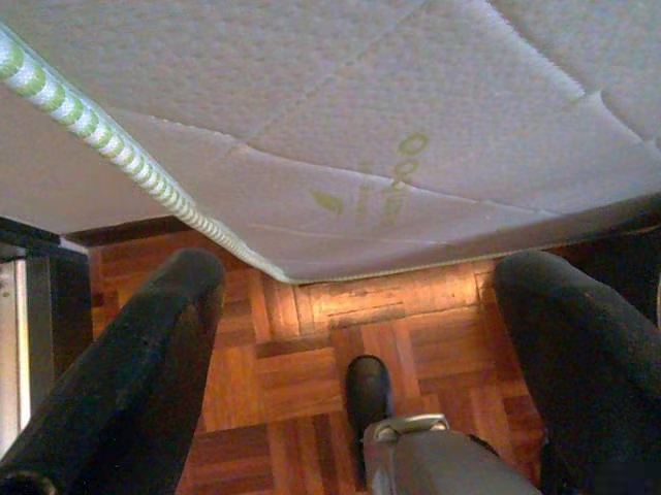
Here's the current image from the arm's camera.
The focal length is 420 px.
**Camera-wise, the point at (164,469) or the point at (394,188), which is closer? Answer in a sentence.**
The point at (164,469) and the point at (394,188) differ in depth, and the closer of them is the point at (164,469).

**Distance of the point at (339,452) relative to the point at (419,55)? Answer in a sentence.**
In the real scene, the point at (419,55) and the point at (339,452) are separated by 62.8 cm, point to point.

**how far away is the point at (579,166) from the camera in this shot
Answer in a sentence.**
The camera sees the point at (579,166) at a depth of 27.6 cm.

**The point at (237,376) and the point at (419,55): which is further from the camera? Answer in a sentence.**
Between the point at (237,376) and the point at (419,55), the greater distance from the camera belongs to the point at (237,376).

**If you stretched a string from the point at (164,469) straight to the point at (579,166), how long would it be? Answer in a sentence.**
The 3D distance between the point at (164,469) and the point at (579,166) comes to 29.9 cm.

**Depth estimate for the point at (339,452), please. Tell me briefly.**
The depth at the point at (339,452) is 63.9 cm.

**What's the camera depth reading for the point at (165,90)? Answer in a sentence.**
Along the camera's viewing axis, the point at (165,90) is 14.3 cm out.

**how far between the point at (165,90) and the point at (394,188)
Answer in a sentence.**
Taking depth into account, the point at (165,90) and the point at (394,188) are 15.7 cm apart.

